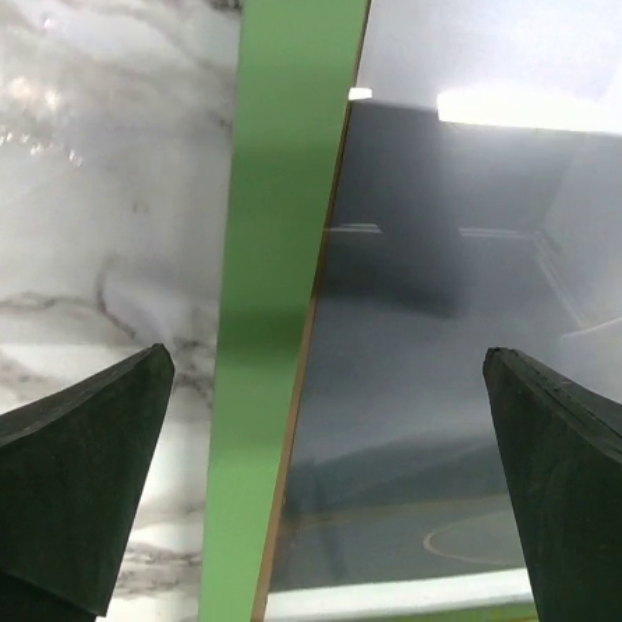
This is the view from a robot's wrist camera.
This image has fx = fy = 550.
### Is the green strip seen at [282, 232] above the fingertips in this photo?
Yes.

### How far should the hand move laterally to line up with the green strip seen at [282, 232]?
From here, 1.0 cm to the left.

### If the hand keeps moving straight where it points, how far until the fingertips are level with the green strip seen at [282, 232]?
0.9 cm in the pointing direction.

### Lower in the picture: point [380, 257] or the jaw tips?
The jaw tips are lower in the picture.

